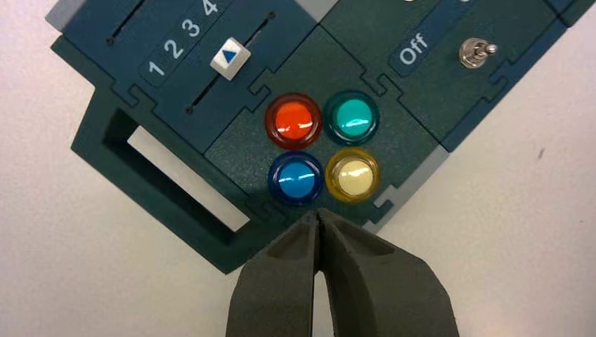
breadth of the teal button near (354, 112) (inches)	0.8
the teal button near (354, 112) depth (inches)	6.7
